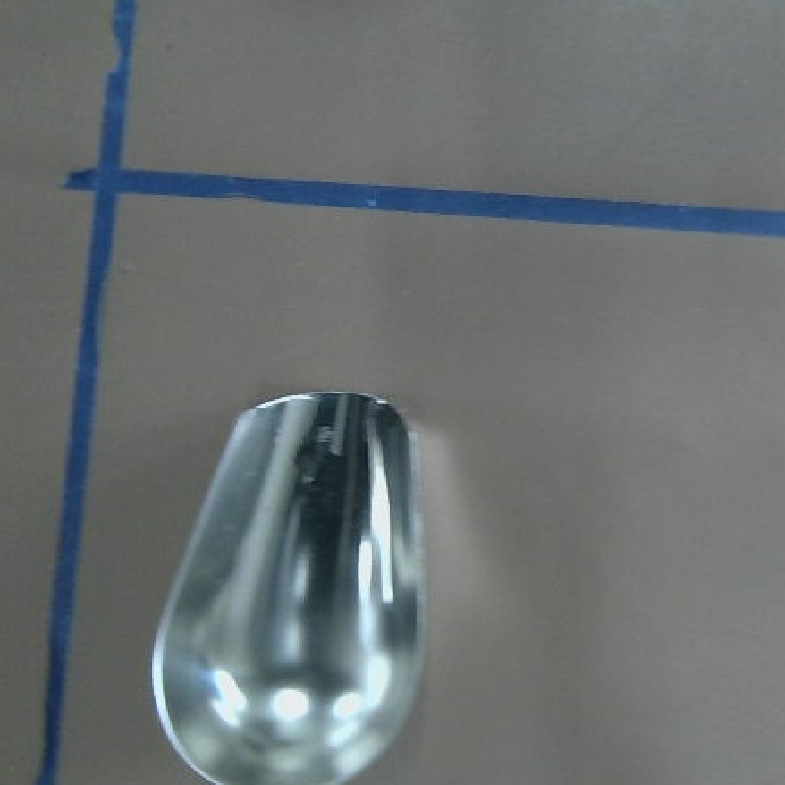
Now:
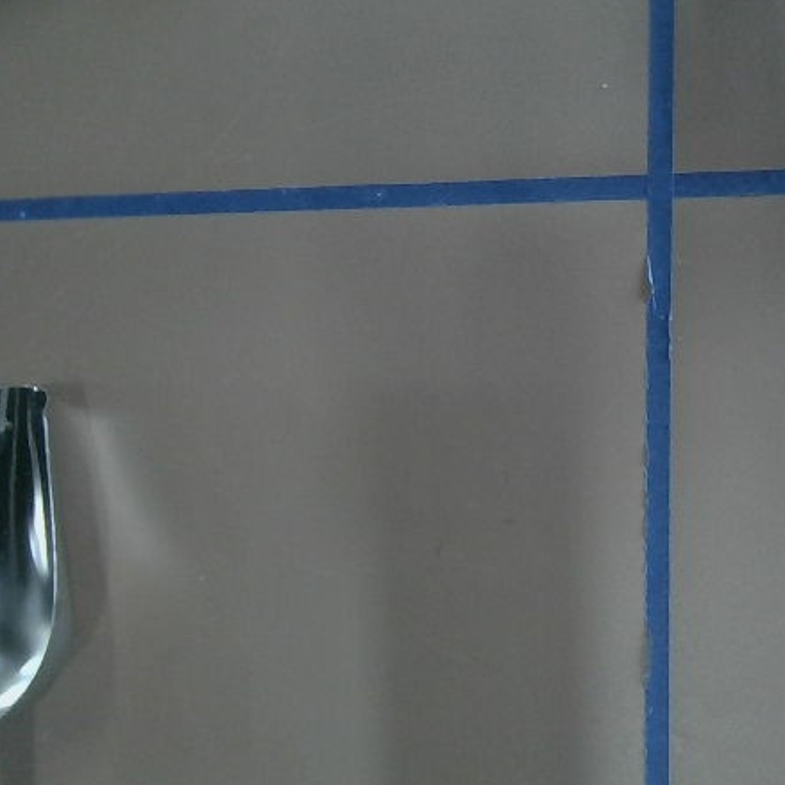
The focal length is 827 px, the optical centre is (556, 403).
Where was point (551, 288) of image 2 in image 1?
out of view
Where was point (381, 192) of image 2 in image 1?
out of view
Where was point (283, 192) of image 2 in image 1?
[680, 210]
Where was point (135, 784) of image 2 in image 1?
out of view
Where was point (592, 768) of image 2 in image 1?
out of view
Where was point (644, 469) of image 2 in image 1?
out of view
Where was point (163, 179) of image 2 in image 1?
[543, 181]
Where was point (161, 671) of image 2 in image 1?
[486, 719]
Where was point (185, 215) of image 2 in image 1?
[564, 223]
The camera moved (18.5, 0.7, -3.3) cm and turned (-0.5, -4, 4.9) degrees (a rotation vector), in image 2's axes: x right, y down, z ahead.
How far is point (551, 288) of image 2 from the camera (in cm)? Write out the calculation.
In image 1: out of view, so can't triangulate
Depth ≈ 34.5 cm
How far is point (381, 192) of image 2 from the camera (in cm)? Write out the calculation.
In image 1: out of view, so can't triangulate
Depth ≈ 35.4 cm
